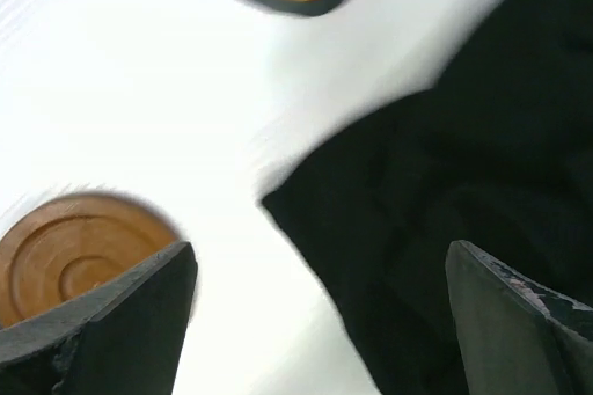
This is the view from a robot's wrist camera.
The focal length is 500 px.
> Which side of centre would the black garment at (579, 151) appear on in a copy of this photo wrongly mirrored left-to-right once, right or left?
Left.
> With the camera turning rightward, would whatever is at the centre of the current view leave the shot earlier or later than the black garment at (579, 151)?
Earlier.
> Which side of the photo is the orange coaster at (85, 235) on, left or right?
Left.
